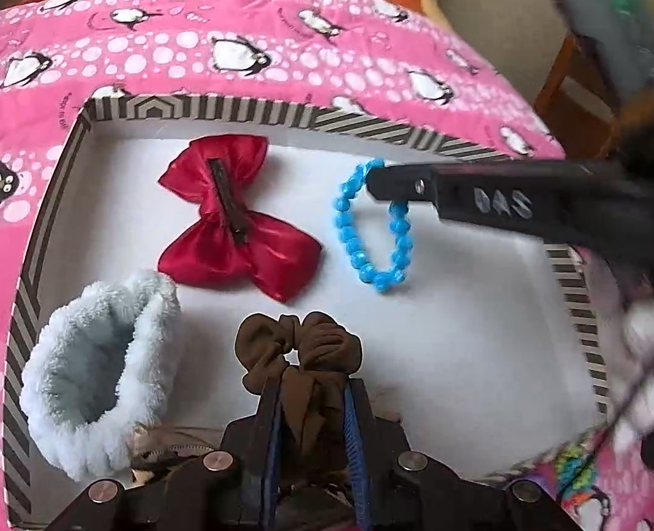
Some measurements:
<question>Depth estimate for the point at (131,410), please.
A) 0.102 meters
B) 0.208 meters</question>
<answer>A)</answer>
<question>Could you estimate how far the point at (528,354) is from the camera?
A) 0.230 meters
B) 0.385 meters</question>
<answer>A)</answer>
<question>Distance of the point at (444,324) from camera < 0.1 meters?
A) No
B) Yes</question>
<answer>A)</answer>
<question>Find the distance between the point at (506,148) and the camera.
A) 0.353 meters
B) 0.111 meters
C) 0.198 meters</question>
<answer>A)</answer>
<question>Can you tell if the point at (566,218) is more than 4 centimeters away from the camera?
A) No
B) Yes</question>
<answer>B)</answer>
